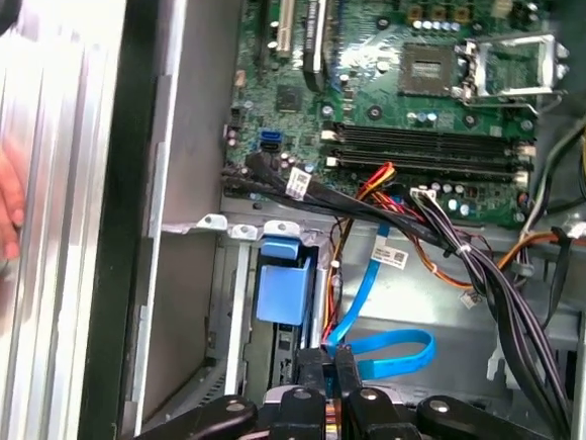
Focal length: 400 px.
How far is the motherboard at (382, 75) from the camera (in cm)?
32.4
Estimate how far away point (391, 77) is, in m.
0.325
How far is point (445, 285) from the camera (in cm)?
33.0
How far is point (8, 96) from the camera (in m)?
0.384
